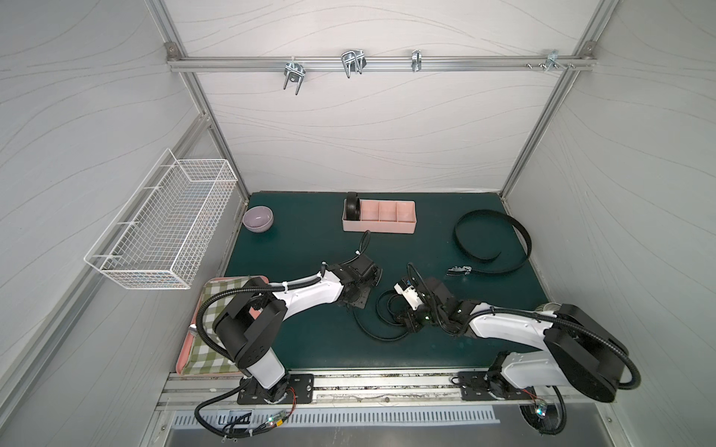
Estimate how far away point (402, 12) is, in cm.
74.2
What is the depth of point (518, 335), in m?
0.529
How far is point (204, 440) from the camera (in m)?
0.679
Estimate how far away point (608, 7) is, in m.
0.725
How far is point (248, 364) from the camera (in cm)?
45.5
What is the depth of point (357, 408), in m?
0.726
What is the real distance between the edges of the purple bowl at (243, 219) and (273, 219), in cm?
12.3
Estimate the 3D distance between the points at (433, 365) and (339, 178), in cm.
79.7
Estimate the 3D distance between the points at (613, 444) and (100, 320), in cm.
124.0
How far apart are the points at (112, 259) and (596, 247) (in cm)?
121.5
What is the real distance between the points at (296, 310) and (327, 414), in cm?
38.9
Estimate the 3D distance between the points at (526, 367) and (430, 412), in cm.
29.8
